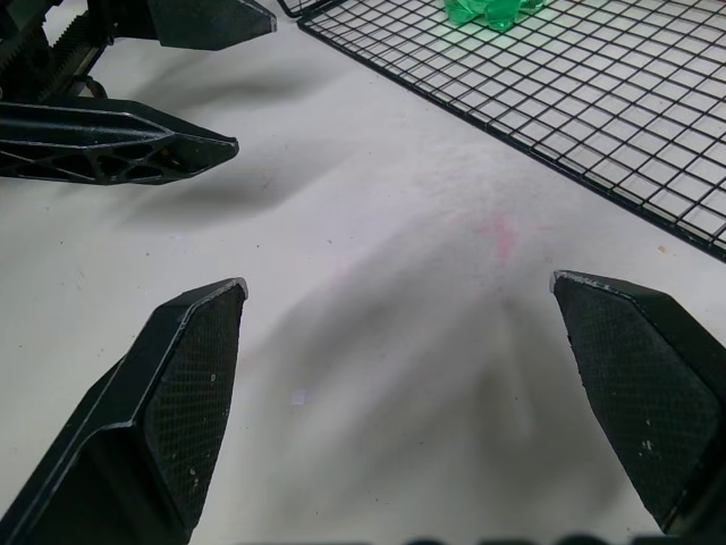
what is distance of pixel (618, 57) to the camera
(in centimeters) I'd estimate 20.3 centimeters.
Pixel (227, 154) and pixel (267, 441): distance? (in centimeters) The distance is about 8.7 centimeters.
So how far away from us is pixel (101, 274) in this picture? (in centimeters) I'd estimate 18.1 centimeters.
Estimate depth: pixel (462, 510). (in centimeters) Roughly 11.0 centimeters from the viewpoint.
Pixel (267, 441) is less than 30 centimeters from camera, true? Yes.
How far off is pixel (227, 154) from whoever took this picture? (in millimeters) About 138 millimeters from the camera.
